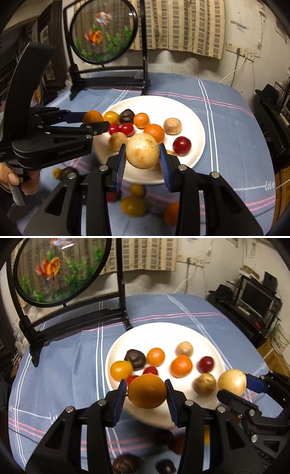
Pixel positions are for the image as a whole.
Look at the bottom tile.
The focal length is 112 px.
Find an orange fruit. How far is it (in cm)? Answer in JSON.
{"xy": [147, 391], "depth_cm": 9.5}
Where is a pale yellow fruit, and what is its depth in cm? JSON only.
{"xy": [232, 382], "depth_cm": 8.8}
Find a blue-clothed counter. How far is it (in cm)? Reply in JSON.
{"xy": [63, 365], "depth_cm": 22.8}
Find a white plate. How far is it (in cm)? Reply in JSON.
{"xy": [162, 332], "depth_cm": 28.9}
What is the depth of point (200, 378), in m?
0.186
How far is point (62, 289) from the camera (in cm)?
19.8
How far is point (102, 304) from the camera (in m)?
0.427
